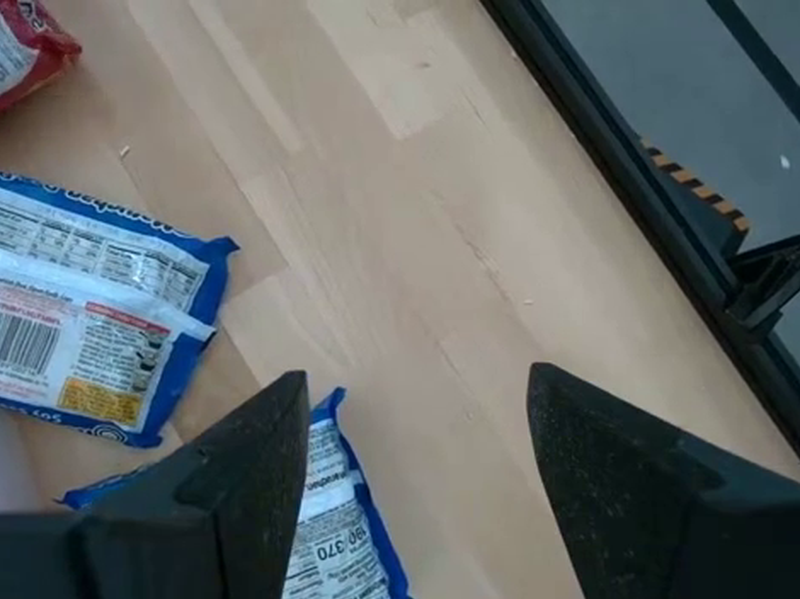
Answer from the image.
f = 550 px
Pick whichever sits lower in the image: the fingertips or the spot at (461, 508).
In the image, the spot at (461, 508) appears lower than the fingertips.
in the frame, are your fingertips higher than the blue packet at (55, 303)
No.
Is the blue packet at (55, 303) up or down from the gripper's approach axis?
It's down in the gripper's frame.
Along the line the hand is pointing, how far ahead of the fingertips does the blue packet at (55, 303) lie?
136 millimetres ahead.
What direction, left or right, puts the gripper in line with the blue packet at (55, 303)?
That's left.
